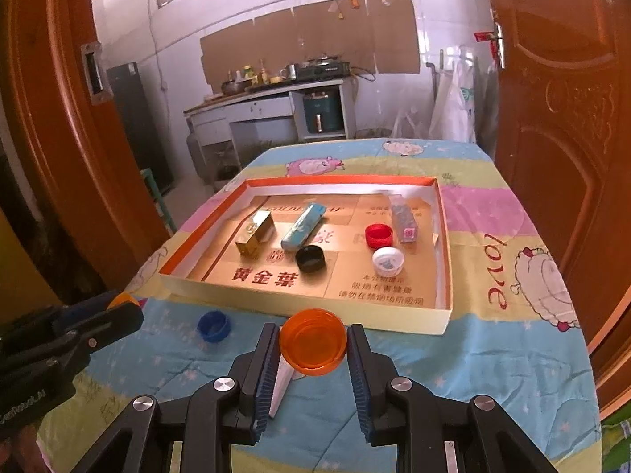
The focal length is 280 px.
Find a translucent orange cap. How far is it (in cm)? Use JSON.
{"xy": [314, 343], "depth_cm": 11.6}
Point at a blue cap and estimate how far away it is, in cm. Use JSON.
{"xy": [214, 326], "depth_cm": 24.4}
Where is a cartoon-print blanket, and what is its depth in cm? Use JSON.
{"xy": [477, 356], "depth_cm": 17.9}
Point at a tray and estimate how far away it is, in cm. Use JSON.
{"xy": [241, 301], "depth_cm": 25.0}
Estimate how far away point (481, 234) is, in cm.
28.8
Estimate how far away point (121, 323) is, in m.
0.128
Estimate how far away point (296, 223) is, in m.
0.327
